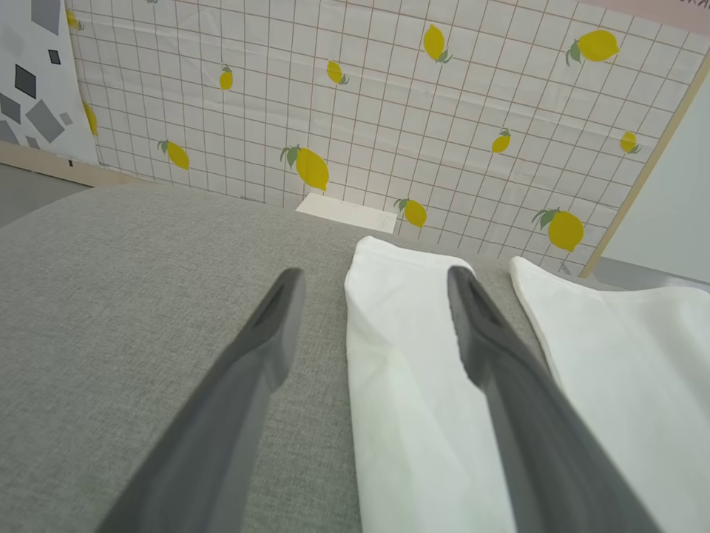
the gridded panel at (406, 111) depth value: 0.704 m
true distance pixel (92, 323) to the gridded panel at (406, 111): 0.654 m
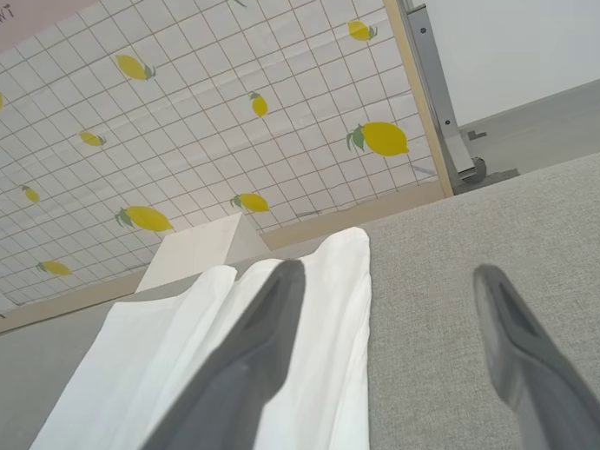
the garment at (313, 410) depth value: 0.272 m
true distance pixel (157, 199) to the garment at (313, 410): 0.804 m
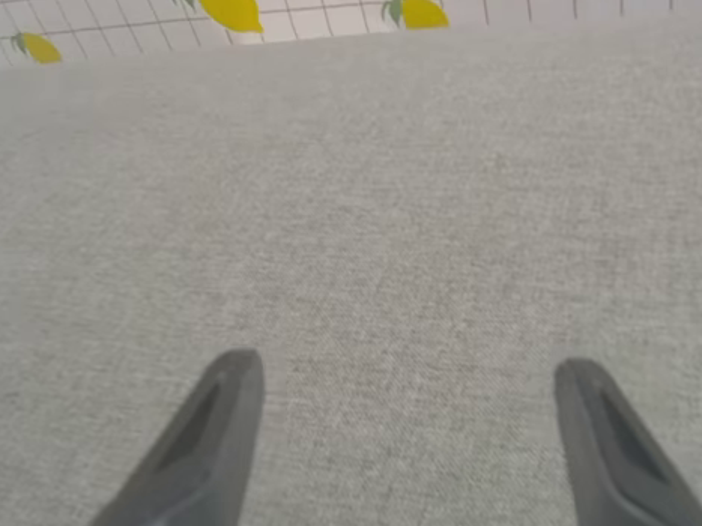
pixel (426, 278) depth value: 0.191 m
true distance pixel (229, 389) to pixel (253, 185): 0.161 m
